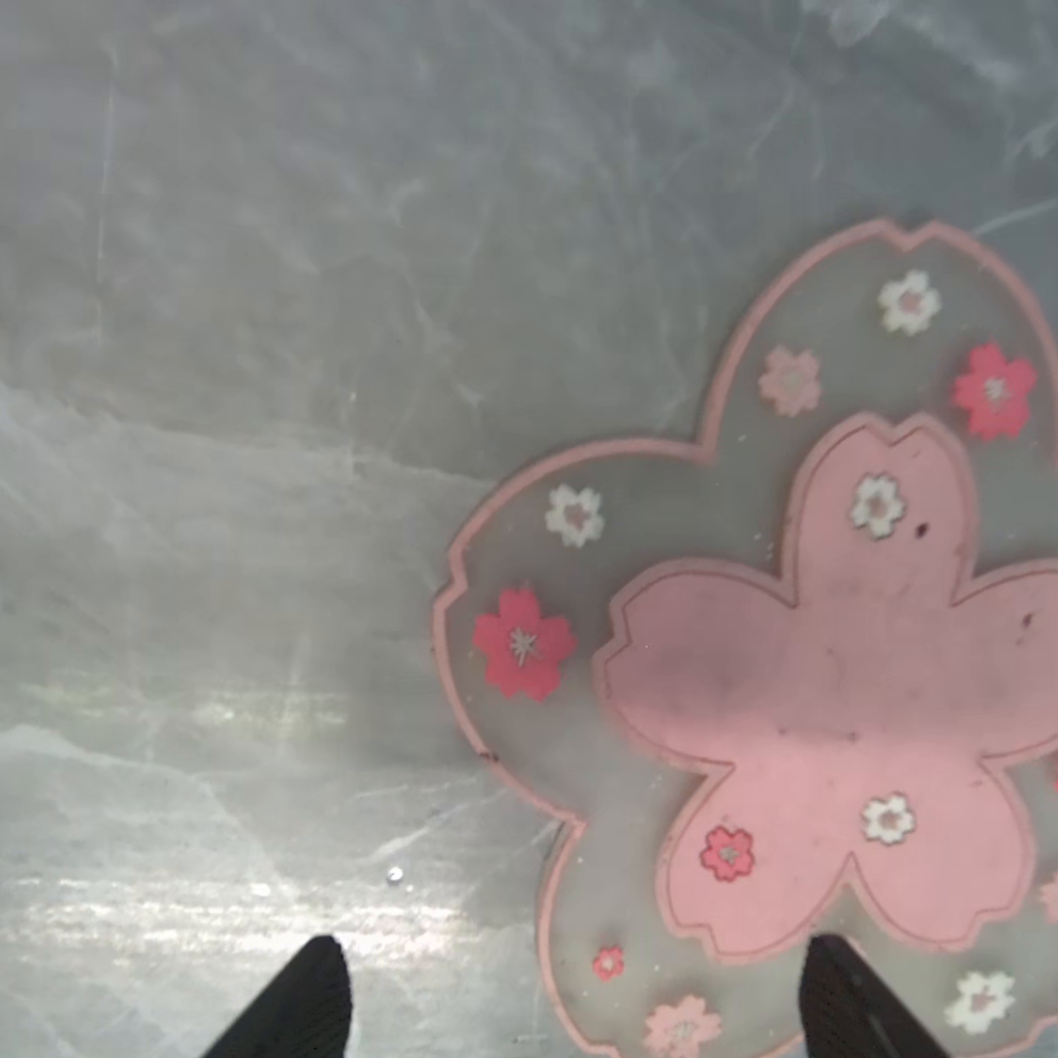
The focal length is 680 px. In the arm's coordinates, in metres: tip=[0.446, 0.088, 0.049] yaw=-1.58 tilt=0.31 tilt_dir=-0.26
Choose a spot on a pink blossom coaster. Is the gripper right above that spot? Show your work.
Pink blossom coaster: pixel (834, 650)
Where the gripper would land: (552, 841)
Offset right in the picture ≈ 0.052 m
Offset up in the picture ≈ 0.033 m
Picture right, in the arm's axes = (cos(yaw), sin(yaw)) = (cos(-1.58), sin(-1.58)) = (-0.009, -1.000)
Picture up, in the arm's axes = (-sin(yaw), cos(yaw)) = (1.000, -0.009)
Move = offset right · picture right + offset up · picture up = 0.052 · (-0.009, -1.000) + 0.033 · (1.000, -0.009) = (0.033, -0.052) m
New position = tip + move = (0.446, 0.088) + (0.033, -0.052) = (0.479, 0.036) m
Length of the move = √(0.033² + (-0.052)²) = 0.062 m
Lined up (within 0.02 m)? 0.062 ≥ 0.02, so no
